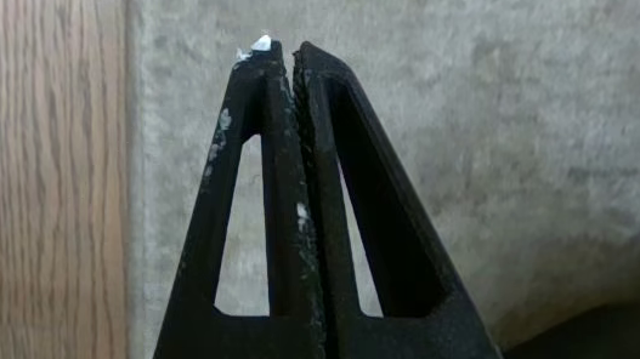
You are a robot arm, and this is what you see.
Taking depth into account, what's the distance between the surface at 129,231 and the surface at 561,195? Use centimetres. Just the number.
29.2

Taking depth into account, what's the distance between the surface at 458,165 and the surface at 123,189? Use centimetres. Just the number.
22.5

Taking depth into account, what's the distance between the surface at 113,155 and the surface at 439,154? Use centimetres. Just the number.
21.7

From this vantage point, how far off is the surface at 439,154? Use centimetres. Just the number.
54.1

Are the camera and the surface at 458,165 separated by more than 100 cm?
no

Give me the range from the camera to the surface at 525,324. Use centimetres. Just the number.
57.4

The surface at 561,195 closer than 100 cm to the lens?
yes

